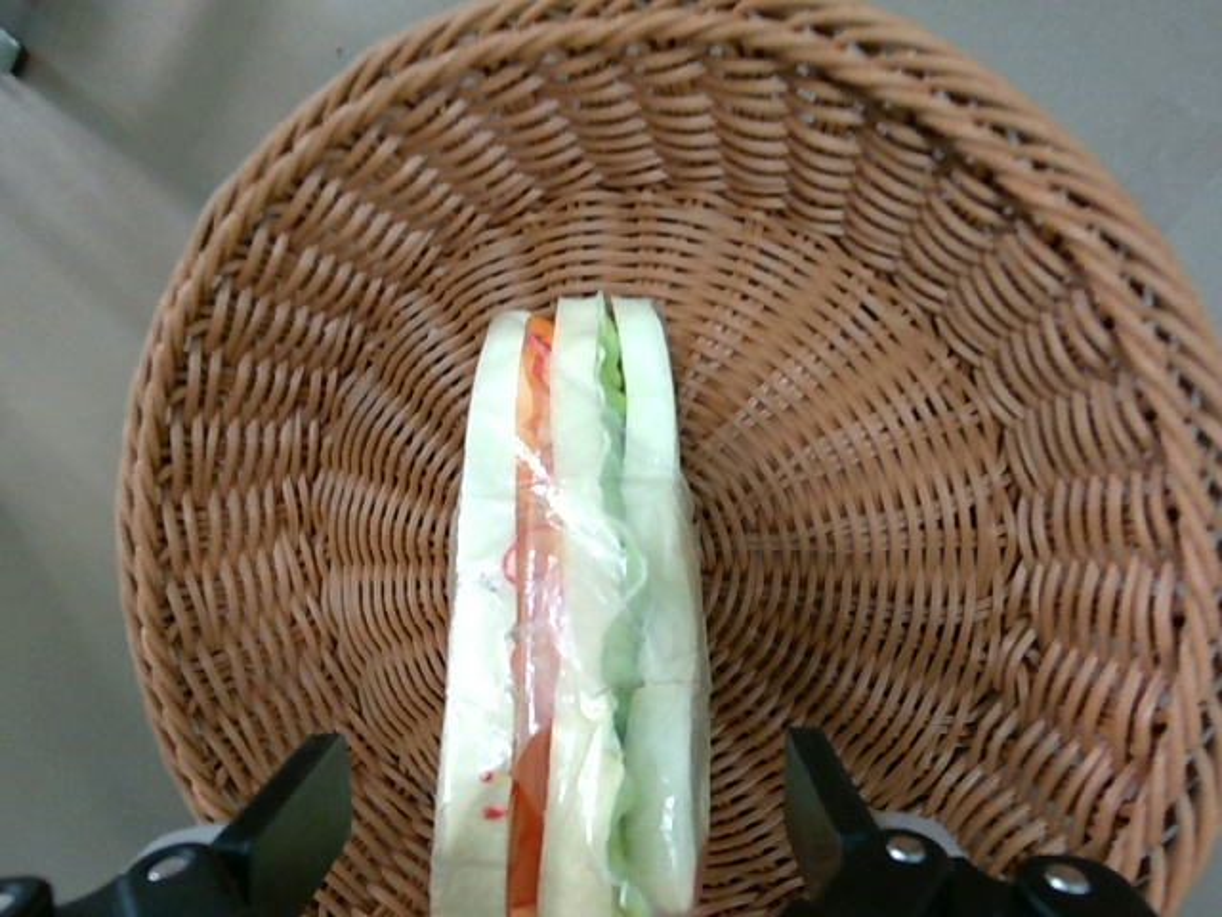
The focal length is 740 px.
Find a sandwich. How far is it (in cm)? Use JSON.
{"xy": [575, 730], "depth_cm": 13.1}
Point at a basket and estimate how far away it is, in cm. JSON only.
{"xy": [948, 381], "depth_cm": 20.4}
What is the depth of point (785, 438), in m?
0.213
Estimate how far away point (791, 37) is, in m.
0.160
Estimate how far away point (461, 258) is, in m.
0.235
